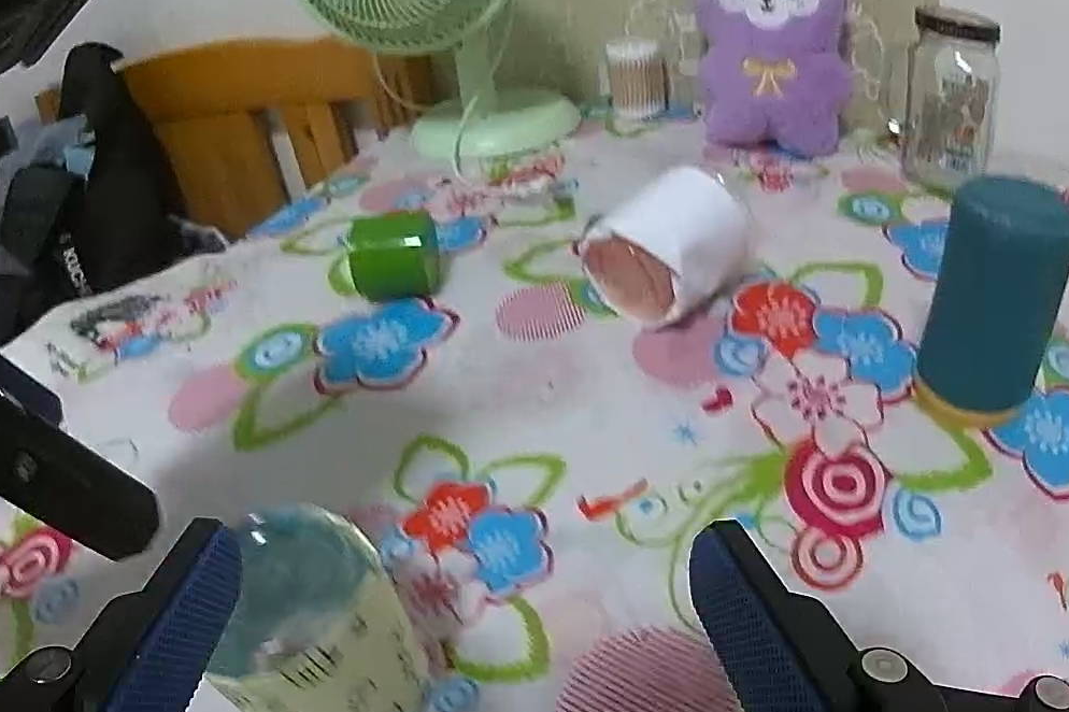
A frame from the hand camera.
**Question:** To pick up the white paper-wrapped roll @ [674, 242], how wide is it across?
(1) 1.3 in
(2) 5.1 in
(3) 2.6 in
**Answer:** (3)

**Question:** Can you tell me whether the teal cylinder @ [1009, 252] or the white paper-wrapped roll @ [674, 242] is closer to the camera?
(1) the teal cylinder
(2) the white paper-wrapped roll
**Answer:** (1)

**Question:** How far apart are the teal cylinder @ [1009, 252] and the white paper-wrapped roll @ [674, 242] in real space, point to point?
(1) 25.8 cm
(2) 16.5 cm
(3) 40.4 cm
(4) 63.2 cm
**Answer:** (2)

